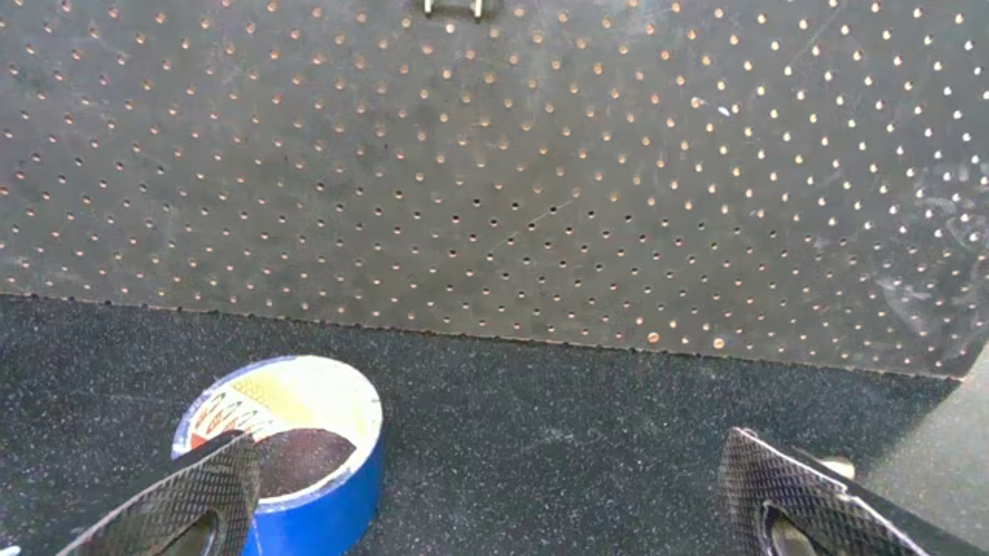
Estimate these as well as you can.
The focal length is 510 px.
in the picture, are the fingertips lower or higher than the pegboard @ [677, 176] In the picture, the fingertips appear lower than the pegboard @ [677, 176].
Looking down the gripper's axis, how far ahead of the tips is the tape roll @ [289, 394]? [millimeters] 137 millimeters from the fingertips.
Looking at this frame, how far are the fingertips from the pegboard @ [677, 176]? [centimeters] roughly 28 centimeters
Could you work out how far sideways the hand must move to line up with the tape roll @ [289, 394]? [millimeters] Approximately 112 millimeters left.
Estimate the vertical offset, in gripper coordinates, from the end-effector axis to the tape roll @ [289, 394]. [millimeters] Go 109 millimeters down.
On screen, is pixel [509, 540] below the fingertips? Yes.
